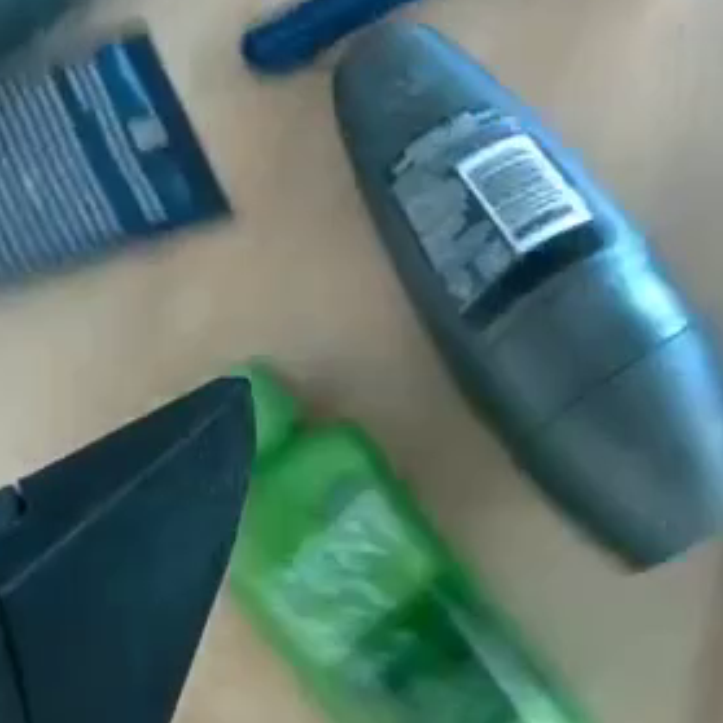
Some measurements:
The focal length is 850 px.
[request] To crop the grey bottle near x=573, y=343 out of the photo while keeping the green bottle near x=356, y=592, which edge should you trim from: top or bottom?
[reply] top
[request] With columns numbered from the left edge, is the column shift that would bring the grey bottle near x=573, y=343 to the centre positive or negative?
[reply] negative
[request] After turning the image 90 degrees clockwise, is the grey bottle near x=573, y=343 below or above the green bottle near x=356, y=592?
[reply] below
